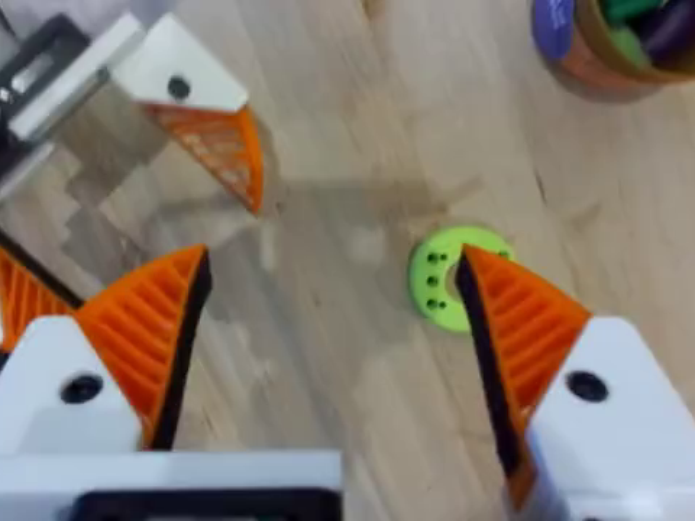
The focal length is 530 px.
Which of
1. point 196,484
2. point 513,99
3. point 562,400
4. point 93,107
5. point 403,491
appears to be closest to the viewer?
point 196,484

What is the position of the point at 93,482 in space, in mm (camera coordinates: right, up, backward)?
(-44, -39, -90)

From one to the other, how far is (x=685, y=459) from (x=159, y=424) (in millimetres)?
106

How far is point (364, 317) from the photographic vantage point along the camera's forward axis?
0.449m

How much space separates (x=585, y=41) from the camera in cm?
36.1

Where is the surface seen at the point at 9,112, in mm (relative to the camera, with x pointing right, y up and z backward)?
(-141, 62, -214)

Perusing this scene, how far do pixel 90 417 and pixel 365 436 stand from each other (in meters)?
0.385

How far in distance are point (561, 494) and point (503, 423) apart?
27 mm

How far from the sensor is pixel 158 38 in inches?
9.27

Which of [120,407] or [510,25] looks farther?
[510,25]

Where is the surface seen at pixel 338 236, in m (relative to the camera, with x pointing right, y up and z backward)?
(-0.008, 0.020, -0.436)

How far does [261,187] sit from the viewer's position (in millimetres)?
269

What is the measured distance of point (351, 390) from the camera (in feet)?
1.501

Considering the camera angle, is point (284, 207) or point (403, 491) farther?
point (403, 491)

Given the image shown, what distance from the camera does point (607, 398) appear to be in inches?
4.56

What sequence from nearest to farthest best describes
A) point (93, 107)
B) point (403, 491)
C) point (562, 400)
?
point (562, 400) → point (93, 107) → point (403, 491)

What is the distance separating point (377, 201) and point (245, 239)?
112 millimetres

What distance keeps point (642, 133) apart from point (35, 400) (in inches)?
19.07

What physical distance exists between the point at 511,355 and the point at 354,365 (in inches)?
12.98

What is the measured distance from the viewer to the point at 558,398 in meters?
0.116

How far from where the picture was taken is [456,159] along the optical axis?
0.438 m

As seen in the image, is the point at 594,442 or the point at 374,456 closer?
the point at 594,442

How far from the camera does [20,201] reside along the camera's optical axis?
0.401 meters
